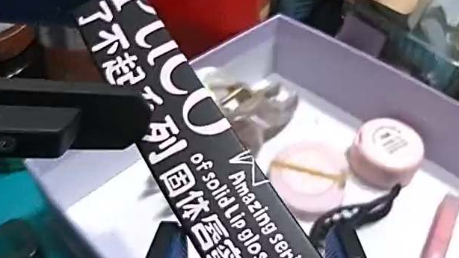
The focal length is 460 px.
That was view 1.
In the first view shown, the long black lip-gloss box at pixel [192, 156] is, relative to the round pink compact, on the left.
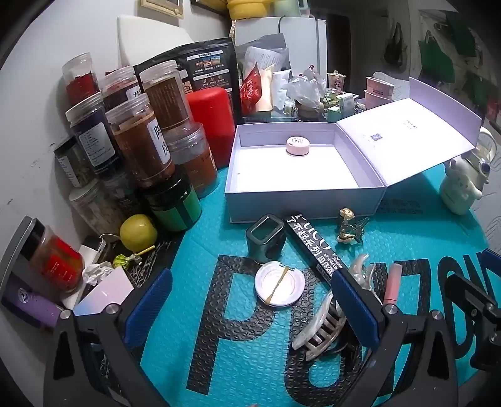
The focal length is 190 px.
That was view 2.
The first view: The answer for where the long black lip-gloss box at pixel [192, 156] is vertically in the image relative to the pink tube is up.
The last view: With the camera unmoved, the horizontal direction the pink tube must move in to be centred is left.
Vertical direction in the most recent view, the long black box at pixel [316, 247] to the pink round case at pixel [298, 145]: up.
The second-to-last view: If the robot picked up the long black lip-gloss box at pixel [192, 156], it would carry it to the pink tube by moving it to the right in the frame.
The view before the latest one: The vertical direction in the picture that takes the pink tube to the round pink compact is up.
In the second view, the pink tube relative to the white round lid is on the right.
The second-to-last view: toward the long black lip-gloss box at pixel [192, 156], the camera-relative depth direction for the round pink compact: closer
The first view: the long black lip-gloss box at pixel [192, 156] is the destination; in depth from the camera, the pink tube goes closer
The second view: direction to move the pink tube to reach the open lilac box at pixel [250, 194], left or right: left
